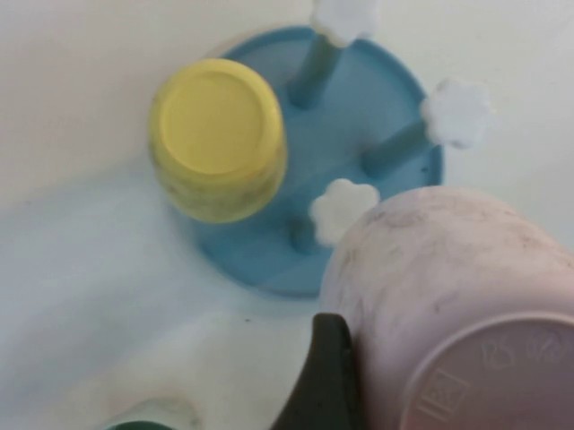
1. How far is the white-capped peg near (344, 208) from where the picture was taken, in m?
0.230 metres
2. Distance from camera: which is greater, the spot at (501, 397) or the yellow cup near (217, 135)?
The yellow cup near (217, 135)
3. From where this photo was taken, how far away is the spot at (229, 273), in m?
0.369 metres
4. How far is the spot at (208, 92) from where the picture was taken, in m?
0.222 metres
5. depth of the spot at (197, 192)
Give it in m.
0.230 metres
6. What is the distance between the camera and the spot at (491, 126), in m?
0.398 metres
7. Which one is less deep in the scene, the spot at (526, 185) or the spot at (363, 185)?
The spot at (363, 185)
